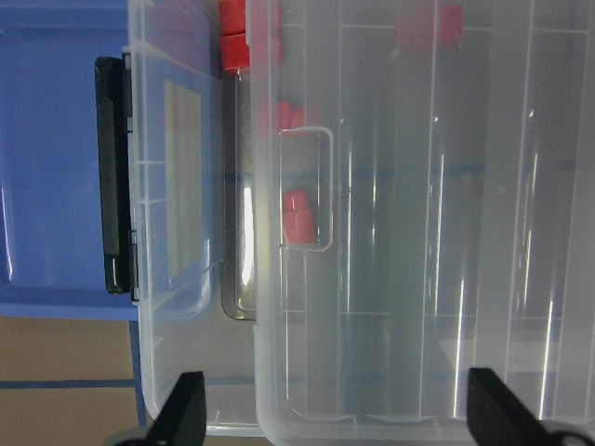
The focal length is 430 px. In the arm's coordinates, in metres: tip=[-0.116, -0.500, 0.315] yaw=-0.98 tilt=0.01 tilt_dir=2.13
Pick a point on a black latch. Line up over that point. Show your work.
Black latch: at (112, 70)
Going straight down, the gripper lands at: (317, 244)
Error right in the image ≈ -0.146 m
Error up in the image ≈ 0.154 m
Image right, in the arm's axes = (cos(yaw), sin(yaw)) = (cos(-0.98), sin(-0.98)) = (0.557, -0.830)
Image up, in the arm's axes = (-sin(yaw), cos(yaw)) = (0.830, 0.557)
Move = error right × image right + error up × image up = -0.146 × (0.557, -0.830) + 0.154 × (0.830, 0.557) = (0.046, 0.207) m
Goal = tip + move = (-0.116, -0.500) + (0.046, 0.207) = (-0.070, -0.293) m
Length of the move = √(0.046² + 0.207²) = 0.212 m
Lined up before moving (within 0.02 m)? 0.212 ≥ 0.02, so no
